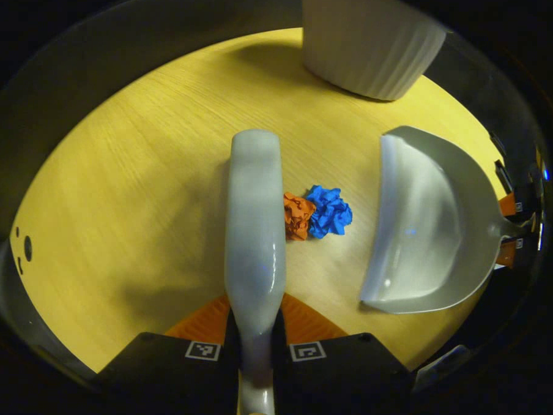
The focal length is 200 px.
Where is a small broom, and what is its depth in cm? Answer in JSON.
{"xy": [255, 228], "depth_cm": 11.1}
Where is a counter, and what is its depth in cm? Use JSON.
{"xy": [137, 183], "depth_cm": 17.2}
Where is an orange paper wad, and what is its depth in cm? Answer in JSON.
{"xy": [297, 214], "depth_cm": 13.7}
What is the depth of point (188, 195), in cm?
16.7
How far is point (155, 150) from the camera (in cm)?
17.9
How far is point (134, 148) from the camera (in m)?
0.179
